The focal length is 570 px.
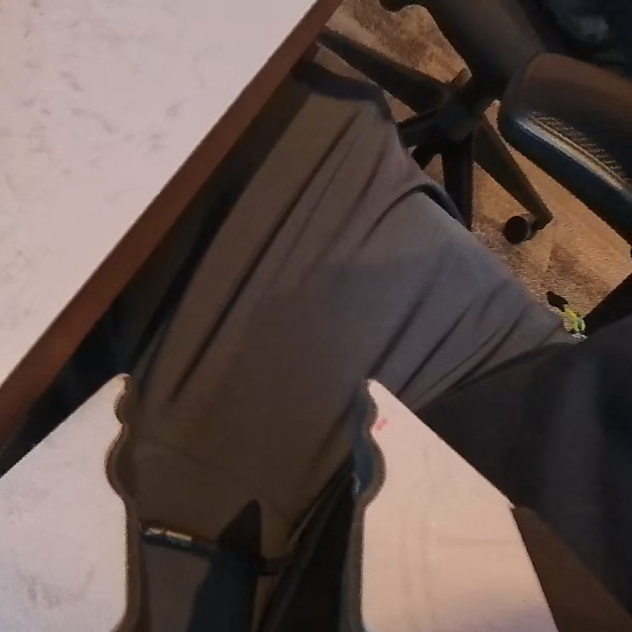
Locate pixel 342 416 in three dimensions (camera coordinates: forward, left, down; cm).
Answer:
(23.0, -1.0, 4.2)

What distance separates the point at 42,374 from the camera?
4.22 inches

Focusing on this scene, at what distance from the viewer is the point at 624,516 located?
0.161 metres

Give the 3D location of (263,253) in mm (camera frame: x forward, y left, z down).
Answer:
(245, 23, -23)

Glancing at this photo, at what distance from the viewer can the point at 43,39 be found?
0.138 m

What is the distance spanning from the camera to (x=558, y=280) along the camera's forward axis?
1.488 metres

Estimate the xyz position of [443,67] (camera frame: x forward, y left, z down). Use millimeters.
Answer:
(1623, -298, -581)

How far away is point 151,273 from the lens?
0.204m

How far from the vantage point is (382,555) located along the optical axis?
3.11 inches

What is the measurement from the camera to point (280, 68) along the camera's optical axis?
0.189m

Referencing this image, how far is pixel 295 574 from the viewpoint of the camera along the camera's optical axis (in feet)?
0.604

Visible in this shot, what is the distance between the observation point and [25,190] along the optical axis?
11.7 cm
